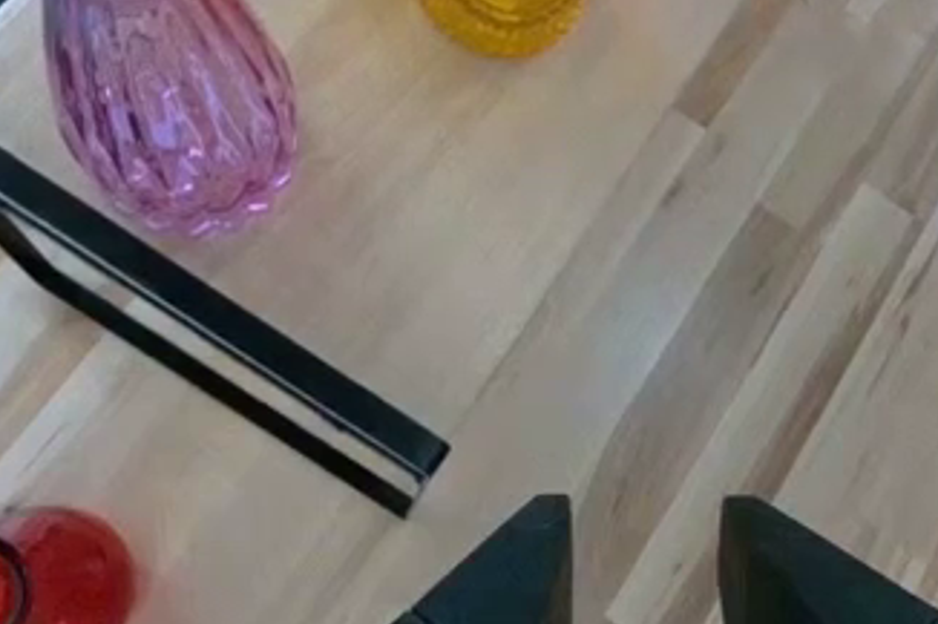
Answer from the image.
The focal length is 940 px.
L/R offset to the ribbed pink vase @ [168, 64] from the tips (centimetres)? Just about 11.3 centimetres left.
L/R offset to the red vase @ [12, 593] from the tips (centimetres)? Just about 19.9 centimetres left.
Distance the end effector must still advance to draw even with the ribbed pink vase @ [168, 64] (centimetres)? 15.0 centimetres more.
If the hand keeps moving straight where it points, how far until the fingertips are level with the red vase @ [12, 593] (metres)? 0.170 metres more.
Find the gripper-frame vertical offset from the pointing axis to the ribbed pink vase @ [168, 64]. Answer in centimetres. It's 5.0 centimetres up in the gripper's frame.
